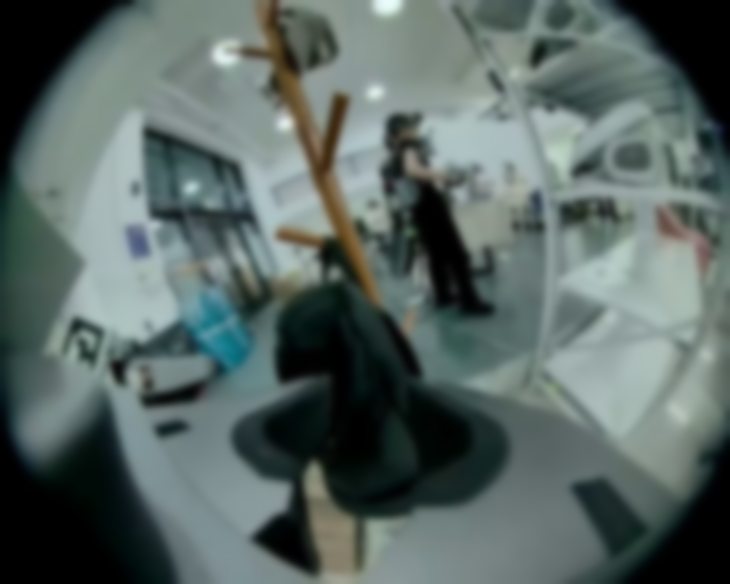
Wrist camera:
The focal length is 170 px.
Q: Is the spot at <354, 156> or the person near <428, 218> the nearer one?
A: the person near <428, 218>
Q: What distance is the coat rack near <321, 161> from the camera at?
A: 0.19 metres
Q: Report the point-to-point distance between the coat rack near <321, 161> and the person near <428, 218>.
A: 1.02 metres
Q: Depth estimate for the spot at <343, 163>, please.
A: 5.12 metres
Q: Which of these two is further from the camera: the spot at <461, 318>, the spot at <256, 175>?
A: the spot at <256, 175>
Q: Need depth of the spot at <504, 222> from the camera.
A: 1.28 metres
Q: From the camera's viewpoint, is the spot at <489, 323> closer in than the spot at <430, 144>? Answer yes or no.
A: yes
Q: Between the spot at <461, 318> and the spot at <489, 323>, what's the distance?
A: 0.21 metres
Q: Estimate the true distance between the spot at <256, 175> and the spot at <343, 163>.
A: 2.95 metres
